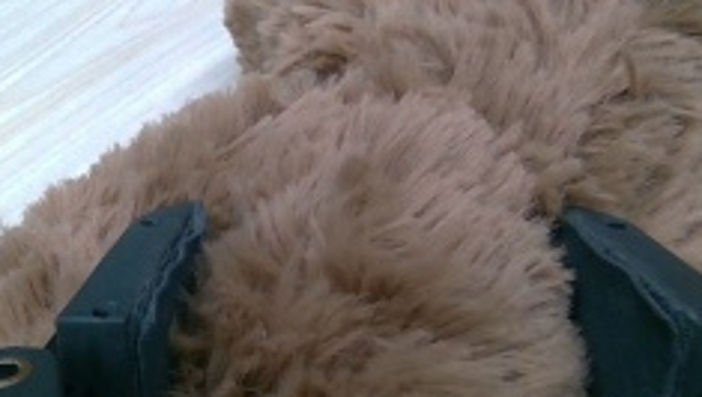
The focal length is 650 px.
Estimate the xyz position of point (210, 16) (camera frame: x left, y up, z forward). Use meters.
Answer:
(0.057, 0.073, 0.261)

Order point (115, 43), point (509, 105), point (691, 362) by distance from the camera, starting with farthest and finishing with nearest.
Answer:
point (115, 43)
point (509, 105)
point (691, 362)

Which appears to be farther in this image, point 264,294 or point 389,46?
point 389,46

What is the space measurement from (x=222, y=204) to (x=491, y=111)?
0.054 meters

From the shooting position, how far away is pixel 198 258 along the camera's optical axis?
9.4 centimetres

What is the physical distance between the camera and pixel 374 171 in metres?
0.103

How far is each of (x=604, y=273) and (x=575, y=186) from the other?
0.030 metres

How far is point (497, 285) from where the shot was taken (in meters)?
0.093

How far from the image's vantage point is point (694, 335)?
7.2 centimetres

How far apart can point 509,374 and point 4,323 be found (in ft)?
0.235

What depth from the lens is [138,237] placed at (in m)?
0.089

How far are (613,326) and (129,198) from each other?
0.081 metres

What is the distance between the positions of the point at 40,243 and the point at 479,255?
0.069m

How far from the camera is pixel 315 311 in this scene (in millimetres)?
87

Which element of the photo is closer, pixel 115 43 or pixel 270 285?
pixel 270 285

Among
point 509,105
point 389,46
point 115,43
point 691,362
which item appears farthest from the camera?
point 115,43

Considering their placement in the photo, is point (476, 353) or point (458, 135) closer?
point (476, 353)

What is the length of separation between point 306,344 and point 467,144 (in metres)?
0.047

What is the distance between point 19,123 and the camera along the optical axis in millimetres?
229

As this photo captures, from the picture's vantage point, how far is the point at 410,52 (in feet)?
0.468

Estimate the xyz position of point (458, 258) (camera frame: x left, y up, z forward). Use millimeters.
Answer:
(-15, -9, 94)

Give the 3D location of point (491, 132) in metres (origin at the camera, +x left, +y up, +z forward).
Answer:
(-0.025, 0.012, 0.117)

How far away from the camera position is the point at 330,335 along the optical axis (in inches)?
3.35
